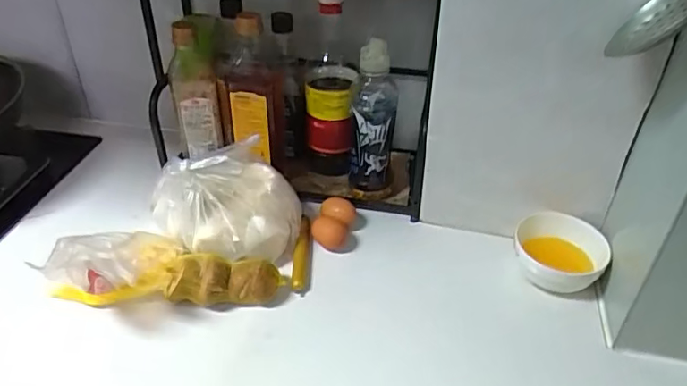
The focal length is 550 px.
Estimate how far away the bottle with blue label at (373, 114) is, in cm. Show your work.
Opposite edges: (376, 37), (370, 191)
Actual size ≈ 21.9 cm
Size in pixels = √((376 − 370)² + (191 − 37)²) = 154 px
Depth = focal length × actual size ÷ size in pixels = 550 × 21.9 ÷ 154 = 78.2 cm
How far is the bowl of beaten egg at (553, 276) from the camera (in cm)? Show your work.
Opposite edges: (515, 252), (611, 252)
Actual size ≈ 12.4 cm
Size in pixels = 611 − 515 = 96 px
Depth = focal length × actual size ÷ size in pixels = 550 × 12.4 ÷ 96 = 71.0 cm
